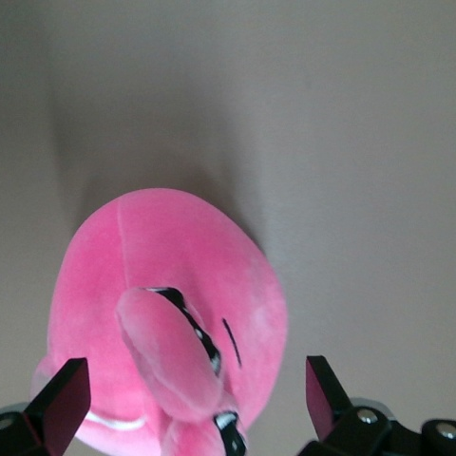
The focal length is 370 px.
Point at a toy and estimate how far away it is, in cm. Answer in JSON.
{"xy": [168, 299], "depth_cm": 16.6}
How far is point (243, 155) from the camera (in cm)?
30.6
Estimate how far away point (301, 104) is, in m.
0.302
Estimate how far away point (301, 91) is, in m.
0.301
